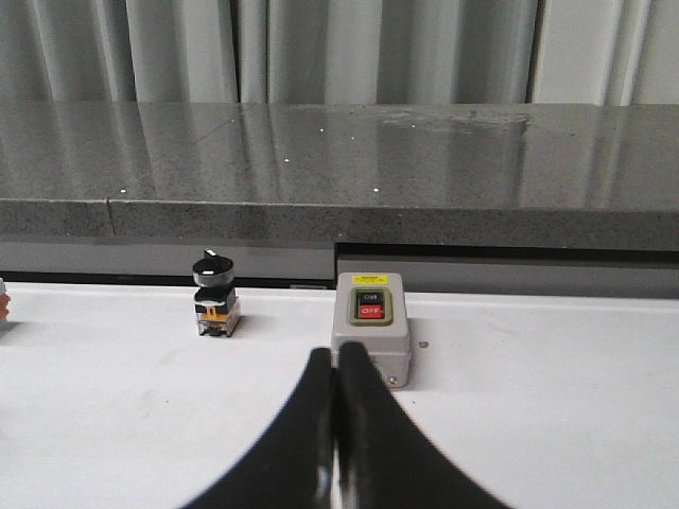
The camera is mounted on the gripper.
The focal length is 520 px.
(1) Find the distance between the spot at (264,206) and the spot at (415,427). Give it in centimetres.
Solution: About 43.2 centimetres.
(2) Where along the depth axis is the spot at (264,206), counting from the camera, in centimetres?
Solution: About 50.1 centimetres.
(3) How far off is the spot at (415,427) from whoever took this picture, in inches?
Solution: About 3.2 inches.
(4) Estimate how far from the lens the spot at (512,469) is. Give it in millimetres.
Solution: About 328 millimetres.
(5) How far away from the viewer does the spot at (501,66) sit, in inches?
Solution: About 41.7 inches.
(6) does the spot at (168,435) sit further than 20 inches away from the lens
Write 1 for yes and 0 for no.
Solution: 0
